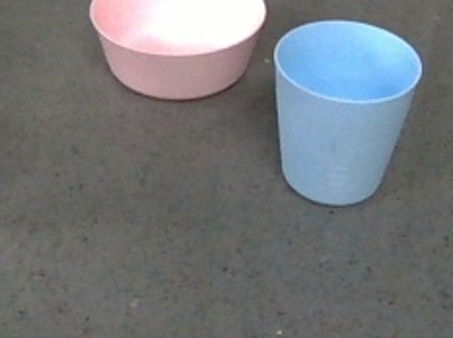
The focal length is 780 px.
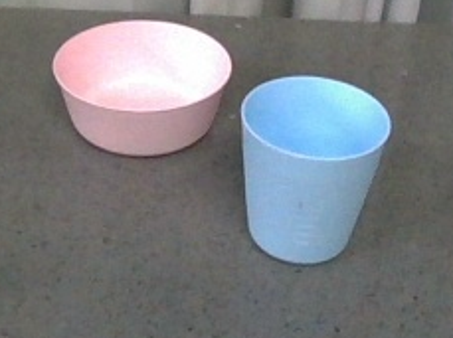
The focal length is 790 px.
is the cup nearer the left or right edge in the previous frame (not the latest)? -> right
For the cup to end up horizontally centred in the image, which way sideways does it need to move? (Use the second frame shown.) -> left
